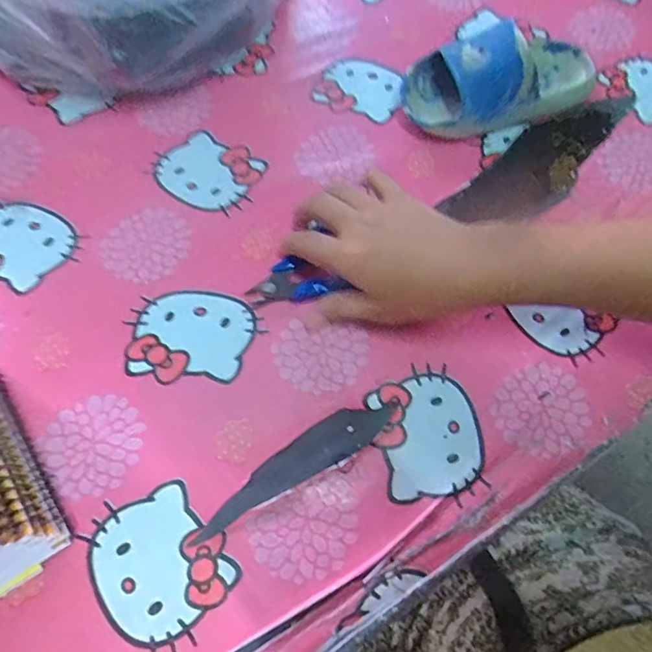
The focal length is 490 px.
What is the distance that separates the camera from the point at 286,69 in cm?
45.7

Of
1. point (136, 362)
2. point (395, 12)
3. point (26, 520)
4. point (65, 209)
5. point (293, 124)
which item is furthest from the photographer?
point (395, 12)

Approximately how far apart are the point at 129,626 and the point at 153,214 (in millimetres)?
282

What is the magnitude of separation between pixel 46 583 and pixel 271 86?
1.377 feet

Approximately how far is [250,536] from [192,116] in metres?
0.346

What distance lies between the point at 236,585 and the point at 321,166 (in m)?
0.314

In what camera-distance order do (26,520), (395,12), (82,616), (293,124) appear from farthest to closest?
(395,12) → (293,124) → (82,616) → (26,520)

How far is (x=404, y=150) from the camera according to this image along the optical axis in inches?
16.61

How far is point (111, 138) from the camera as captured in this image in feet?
1.363

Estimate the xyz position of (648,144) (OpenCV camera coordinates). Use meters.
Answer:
(0.279, -0.157, 0.423)

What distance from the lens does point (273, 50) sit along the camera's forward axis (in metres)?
0.465

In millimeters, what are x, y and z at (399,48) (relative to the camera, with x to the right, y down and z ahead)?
(70, -264, 466)

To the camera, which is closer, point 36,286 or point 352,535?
point 352,535

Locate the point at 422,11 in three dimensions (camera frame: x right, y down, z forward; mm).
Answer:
(98, -316, 492)

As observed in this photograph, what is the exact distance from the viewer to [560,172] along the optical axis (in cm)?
40.8

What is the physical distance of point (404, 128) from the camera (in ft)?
1.390

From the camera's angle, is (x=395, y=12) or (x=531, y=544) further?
(x=395, y=12)

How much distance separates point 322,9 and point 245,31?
0.094m

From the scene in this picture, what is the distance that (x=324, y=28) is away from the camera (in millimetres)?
479

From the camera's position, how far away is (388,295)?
318 millimetres

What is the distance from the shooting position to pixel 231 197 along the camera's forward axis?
39.4 cm

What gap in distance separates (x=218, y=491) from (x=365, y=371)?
12.3cm

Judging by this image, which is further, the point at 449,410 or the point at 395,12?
the point at 395,12
